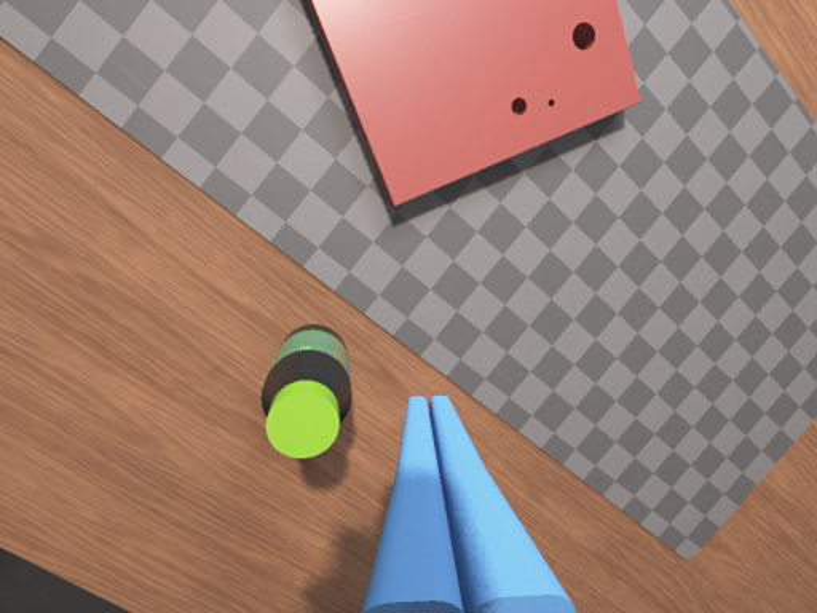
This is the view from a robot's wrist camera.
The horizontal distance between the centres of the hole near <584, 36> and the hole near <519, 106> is 5.5 centimeters.
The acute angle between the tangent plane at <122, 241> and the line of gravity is 90°.
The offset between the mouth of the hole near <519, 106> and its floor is 0.9 centimeters.
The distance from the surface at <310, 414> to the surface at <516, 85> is 21.1 centimeters.
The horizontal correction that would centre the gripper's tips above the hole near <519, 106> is 15.0 centimeters.
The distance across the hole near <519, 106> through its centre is 1.0 centimeters.
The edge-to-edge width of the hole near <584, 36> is 1.5 centimeters.
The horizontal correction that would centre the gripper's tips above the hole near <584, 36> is 20.4 centimeters.
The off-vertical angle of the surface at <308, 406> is 90°.
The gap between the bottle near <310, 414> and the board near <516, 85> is 8.5 centimeters.
